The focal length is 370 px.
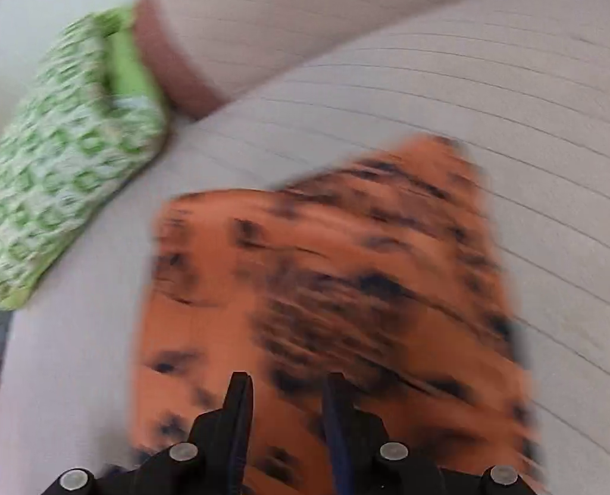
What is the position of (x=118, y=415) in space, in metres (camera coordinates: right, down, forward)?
(-0.183, 0.162, 0.297)

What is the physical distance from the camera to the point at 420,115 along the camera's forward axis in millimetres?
287

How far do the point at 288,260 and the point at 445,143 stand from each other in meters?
0.126

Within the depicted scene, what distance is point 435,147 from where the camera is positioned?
21.8 centimetres

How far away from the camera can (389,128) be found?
0.980 ft

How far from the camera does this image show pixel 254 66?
0.455 metres

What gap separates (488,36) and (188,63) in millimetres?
386

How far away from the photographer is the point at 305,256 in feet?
0.680

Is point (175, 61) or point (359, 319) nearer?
point (359, 319)

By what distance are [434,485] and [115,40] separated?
2.334 ft

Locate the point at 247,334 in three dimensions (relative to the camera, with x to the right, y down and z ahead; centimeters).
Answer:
(-3.2, 4.8, 19.6)

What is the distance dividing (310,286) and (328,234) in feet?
0.106

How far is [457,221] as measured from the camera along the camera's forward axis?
7.29 inches

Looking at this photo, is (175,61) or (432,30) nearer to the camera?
(432,30)

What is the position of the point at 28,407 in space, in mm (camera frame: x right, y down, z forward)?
(-431, 241, 407)

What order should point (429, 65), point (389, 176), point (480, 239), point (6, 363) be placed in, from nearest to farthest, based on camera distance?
point (480, 239), point (389, 176), point (429, 65), point (6, 363)

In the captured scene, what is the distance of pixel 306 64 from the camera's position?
44.6 centimetres

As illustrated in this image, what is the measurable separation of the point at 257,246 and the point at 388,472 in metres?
0.176

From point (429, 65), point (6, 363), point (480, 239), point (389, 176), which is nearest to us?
point (480, 239)

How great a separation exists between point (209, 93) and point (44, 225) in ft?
1.049

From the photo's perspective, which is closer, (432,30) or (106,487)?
(106,487)

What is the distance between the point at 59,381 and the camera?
38.3cm

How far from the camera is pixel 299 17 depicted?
40.1 centimetres
